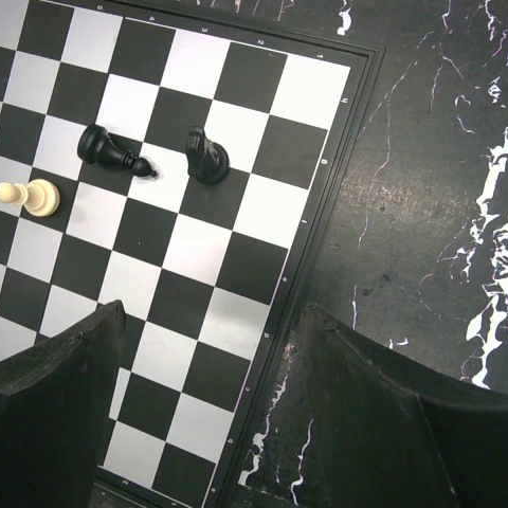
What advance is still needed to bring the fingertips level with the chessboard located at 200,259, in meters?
0.083 m

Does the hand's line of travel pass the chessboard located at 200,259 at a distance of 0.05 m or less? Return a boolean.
false

